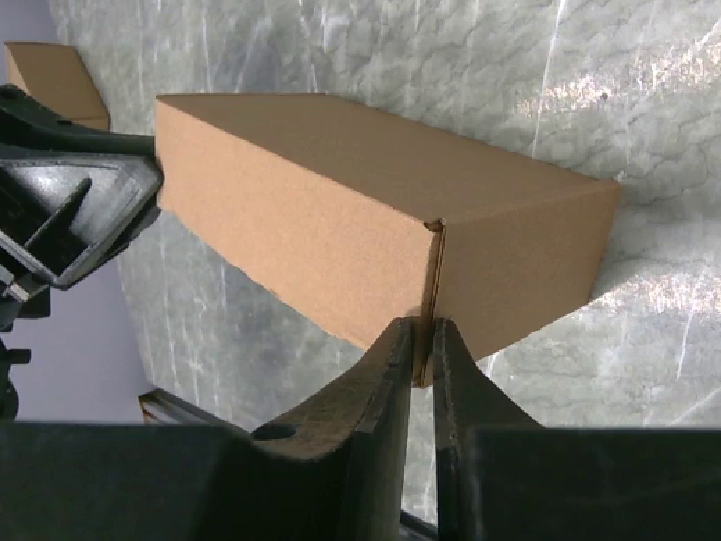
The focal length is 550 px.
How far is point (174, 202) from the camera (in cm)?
24.4
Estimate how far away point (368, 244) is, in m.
0.150
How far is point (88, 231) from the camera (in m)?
0.265
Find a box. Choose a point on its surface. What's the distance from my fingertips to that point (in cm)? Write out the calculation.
Where the fingertips would meet: pixel (422, 333), depth ≈ 14.9 cm
Box: pixel (368, 216), depth ≈ 14.8 cm
Forward = object depth - fingertip depth = 14.8 - 14.9 = -0.1 cm
Right of the fingertips ≈ -1.5 cm
Down from the fingertips ≈ -3.2 cm
Distance = √(forward² + right² + down²) = √((-0.1)² + (-1.5)² + (-3.2)²) = 3.5 cm
